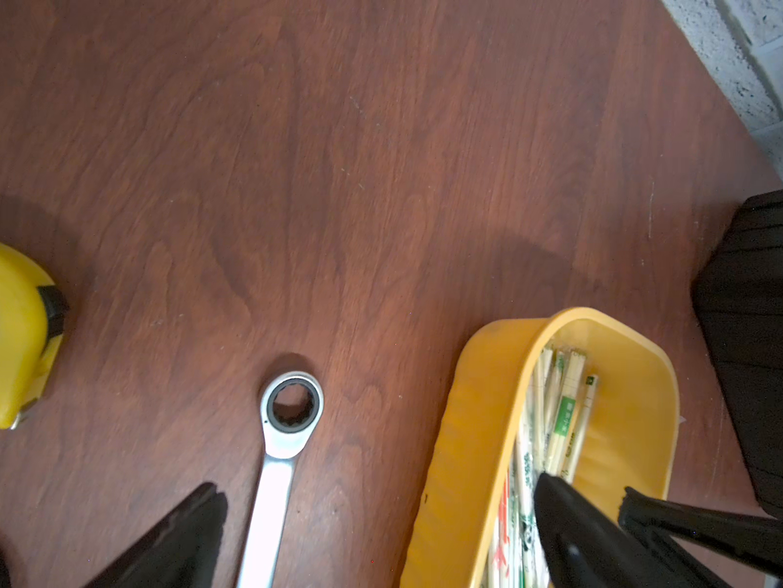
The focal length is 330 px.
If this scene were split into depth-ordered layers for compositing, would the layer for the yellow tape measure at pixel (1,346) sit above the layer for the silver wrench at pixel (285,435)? yes
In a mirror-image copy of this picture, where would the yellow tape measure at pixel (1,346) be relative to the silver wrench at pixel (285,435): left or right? right
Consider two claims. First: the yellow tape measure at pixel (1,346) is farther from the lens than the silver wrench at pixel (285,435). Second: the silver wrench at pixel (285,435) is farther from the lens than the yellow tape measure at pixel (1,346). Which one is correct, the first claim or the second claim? the second claim
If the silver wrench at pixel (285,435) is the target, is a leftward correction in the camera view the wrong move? no
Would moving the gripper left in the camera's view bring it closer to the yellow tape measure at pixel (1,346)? yes
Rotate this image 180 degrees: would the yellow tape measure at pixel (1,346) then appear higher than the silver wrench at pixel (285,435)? no
